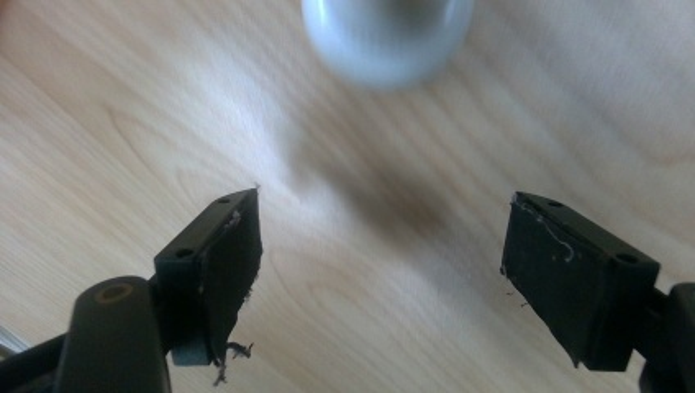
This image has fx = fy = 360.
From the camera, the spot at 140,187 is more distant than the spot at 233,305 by 53 mm.
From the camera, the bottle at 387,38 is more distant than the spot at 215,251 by 36 mm.
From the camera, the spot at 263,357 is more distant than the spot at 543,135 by 44 mm.
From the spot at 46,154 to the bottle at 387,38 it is 132 mm.
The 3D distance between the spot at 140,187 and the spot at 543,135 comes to 144 mm.
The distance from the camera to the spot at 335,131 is 120 mm.
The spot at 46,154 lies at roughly 133 mm from the camera.
